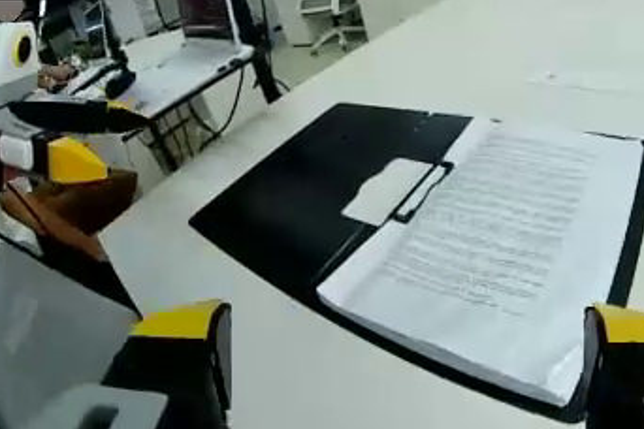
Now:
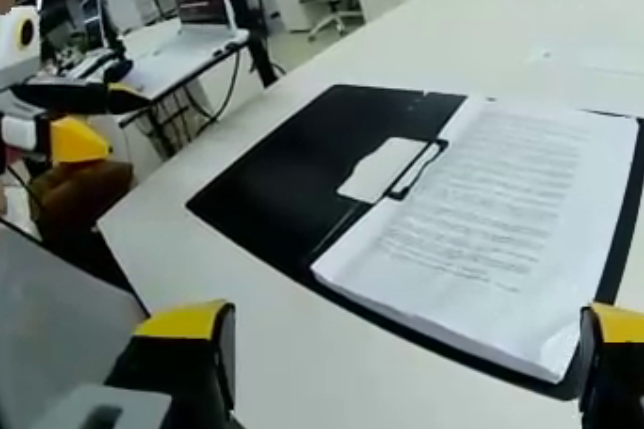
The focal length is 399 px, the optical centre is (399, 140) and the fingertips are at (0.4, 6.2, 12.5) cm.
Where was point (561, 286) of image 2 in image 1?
[567, 310]
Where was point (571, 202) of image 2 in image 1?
[577, 226]
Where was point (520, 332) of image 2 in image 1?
[527, 356]
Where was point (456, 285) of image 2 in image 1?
[463, 309]
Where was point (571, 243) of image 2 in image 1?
[577, 266]
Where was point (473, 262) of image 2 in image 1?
[480, 287]
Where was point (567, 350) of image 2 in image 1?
[574, 375]
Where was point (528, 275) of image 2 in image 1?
[534, 300]
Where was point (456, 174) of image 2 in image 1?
[462, 197]
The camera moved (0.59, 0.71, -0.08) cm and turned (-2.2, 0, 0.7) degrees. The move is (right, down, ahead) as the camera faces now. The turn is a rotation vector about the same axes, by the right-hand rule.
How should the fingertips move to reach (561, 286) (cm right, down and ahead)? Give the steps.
In image 1: (567, 310)
Lens distortion: too large to triangulate
Estimated depth ≈ 24.8 cm
Right of the camera ≈ 11.3 cm
Down from the camera ≈ 10.2 cm
From the fingertips = (right, down, depth) - fingertips = (11.3, 10.2, 24.8) - (0.4, 6.2, 12.5) = (10.9, 4.0, 12.3) cm
Between the fingers? no
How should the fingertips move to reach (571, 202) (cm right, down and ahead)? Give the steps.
In image 1: (577, 226)
Lens distortion: too large to triangulate
Estimated depth ≈ 31.4 cm
Right of the camera ≈ 14.6 cm
Down from the camera ≈ 5.3 cm
From the fingertips = (right, down, depth) - fingertips = (14.6, 5.3, 31.4) - (0.4, 6.2, 12.5) = (14.2, -0.9, 18.9) cm
Between the fingers? no
